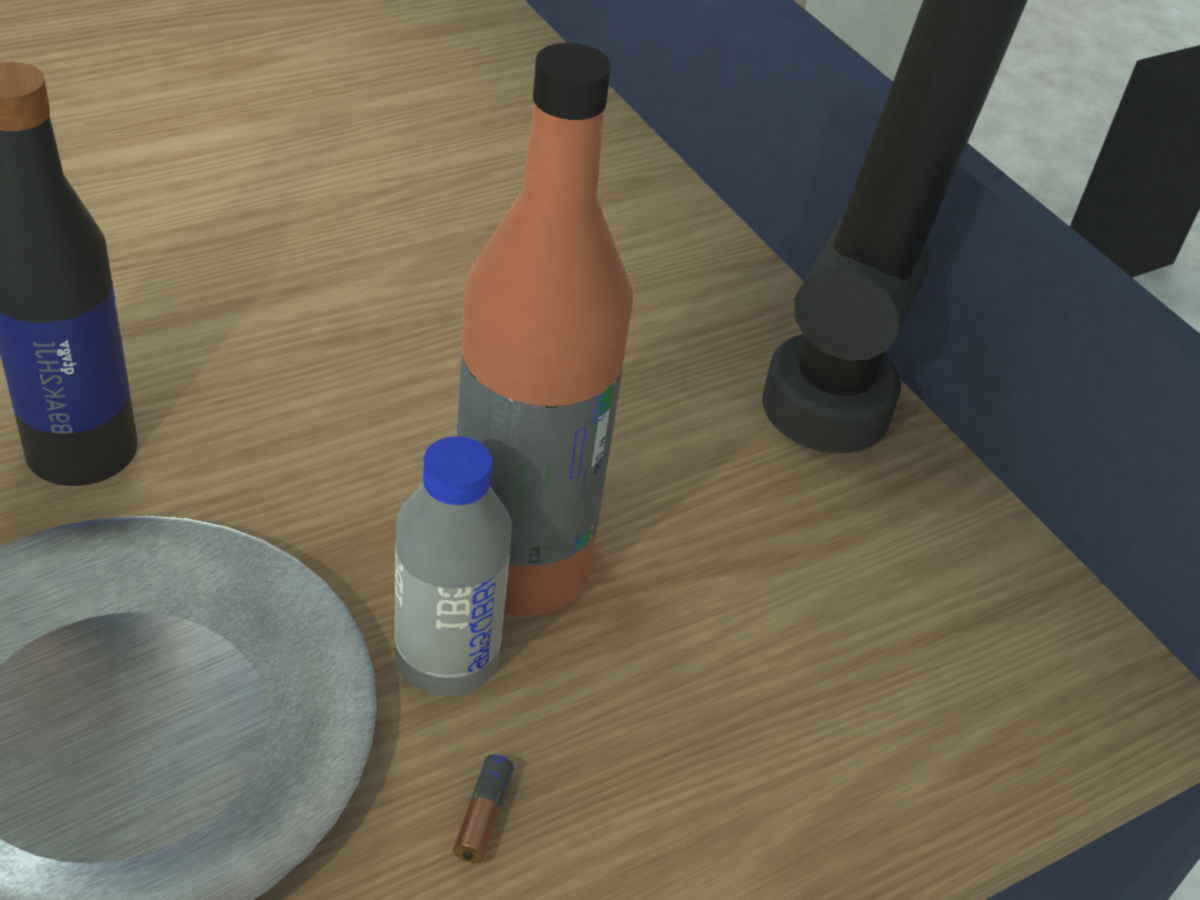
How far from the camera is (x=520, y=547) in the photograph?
28.58 inches

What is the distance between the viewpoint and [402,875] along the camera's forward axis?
652 millimetres

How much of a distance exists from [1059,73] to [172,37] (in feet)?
6.593

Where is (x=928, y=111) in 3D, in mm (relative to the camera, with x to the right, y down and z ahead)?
(163, -167, 725)

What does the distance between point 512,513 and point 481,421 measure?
55mm

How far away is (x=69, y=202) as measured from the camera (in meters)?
0.696

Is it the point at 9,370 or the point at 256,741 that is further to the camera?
the point at 9,370

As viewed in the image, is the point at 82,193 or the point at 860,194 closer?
the point at 860,194

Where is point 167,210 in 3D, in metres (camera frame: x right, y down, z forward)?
(-0.288, -0.159, 0.975)

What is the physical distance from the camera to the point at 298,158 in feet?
3.390

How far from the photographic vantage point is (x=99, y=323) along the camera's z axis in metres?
0.734

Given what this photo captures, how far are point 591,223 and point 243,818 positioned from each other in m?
0.305

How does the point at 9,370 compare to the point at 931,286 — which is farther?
the point at 931,286

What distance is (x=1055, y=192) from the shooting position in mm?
2421

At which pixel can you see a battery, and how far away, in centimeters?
(483, 809), 66.4 centimeters

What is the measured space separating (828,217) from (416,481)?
0.328 meters

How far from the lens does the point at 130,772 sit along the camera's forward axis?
0.669 metres

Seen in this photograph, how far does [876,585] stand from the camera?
2.641ft
